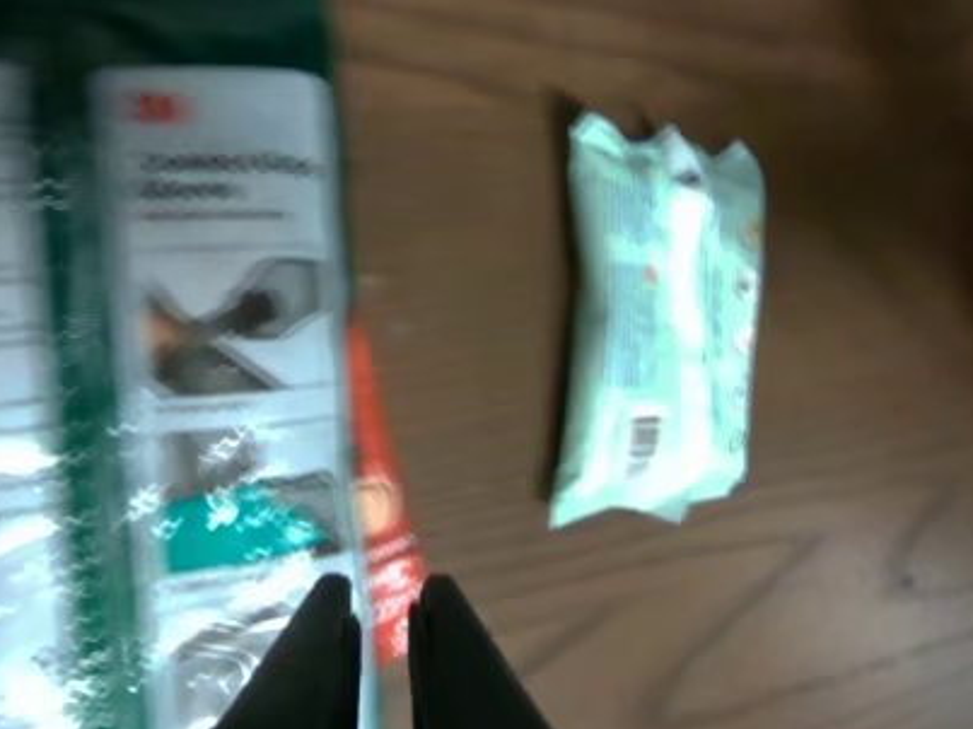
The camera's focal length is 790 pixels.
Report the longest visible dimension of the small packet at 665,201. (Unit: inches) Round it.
I'd put the small packet at 665,201 at 5 inches.
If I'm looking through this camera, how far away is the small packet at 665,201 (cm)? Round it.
The depth is 26 centimeters.
